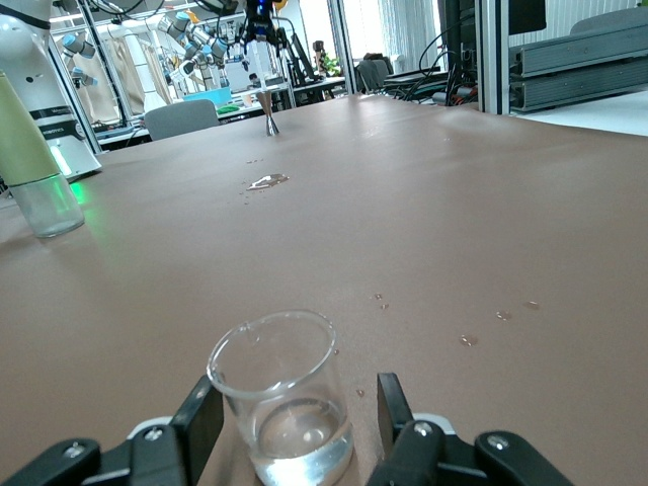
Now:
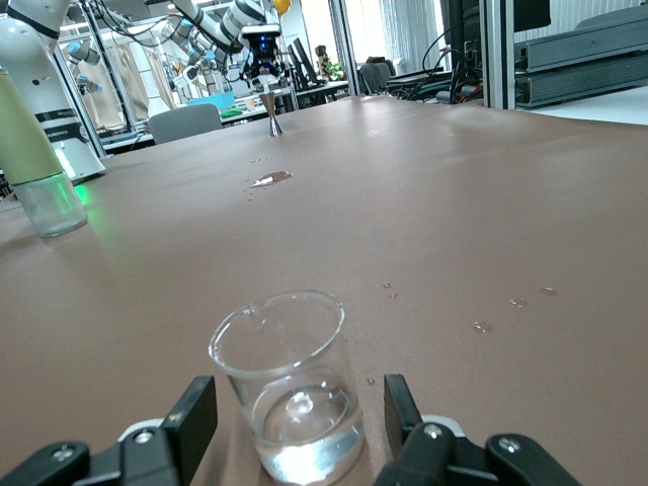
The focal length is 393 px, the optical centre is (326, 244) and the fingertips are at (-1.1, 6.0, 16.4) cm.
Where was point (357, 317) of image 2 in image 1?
[349, 328]
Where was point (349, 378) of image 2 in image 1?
[340, 390]
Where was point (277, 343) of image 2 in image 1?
[272, 360]
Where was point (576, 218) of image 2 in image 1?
[564, 230]
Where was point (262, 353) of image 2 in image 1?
[259, 369]
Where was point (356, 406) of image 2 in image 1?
[346, 418]
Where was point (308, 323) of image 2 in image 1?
[301, 342]
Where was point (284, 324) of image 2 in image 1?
[277, 342]
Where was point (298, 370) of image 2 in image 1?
[291, 389]
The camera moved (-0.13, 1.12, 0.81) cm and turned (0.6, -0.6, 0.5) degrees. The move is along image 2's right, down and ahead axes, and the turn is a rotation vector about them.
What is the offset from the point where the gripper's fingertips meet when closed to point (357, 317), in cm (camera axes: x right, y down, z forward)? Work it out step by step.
Same point in image 1: (349, 328)
Lens distortion: small
Without the rotation = (349, 328) rotated by (-0.6, 0.6, -0.5) degrees = (354, 332)
Shift in y = 332 - 317 = 15 px
Pixels from centre = 332 - 244 = 88 px
Depth = (focal length · move down - pixels from centre · move ahead) / shift = (393 · 1.12 - 88 · 0.81) / 15 = (440.16 - 71.28) / 15 = 368.88 / 15 = 24.6 cm
Right of the camera = (x - centre x) · depth / focal length = (357 - 326) · 24.6 / 393 = 1.9 cm
Down from the camera = (y - centre y) · depth / focal length = (317 - 244) · 24.6 / 393 = 4.6 cm
From the fingertips = (right, down, depth) - fingertips = (1.9, 4.6, 24.6) - (-1.1, 6.0, 16.4) = (3.0, -1.4, 8.2) cm
Between the fingers? no
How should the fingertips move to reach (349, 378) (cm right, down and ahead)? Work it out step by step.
Same point in image 1: (340, 390)
Lens distortion: small
Without the rotation = (340, 390) rotated by (-0.6, 0.6, -0.5) degrees = (345, 395)
Shift in y = 395 - 378 = 17 px
Pixels from centre = 395 - 244 = 151 px
Depth = (focal length · move down - pixels from centre · move ahead) / shift = (393 · 1.12 - 151 · 0.81) / 17 = (440.16 - 122.31) / 17 = 317.85 / 17 = 18.7 cm
Right of the camera = (x - centre x) · depth / focal length = (349 - 326) · 18.7 / 393 = 1.1 cm
Down from the camera = (y - centre y) · depth / focal length = (378 - 244) · 18.7 / 393 = 6.4 cm
From the fingertips = (right, down, depth) - fingertips = (1.1, 6.4, 18.7) - (-1.1, 6.0, 16.4) = (2.2, 0.4, 2.3) cm
Between the fingers? no
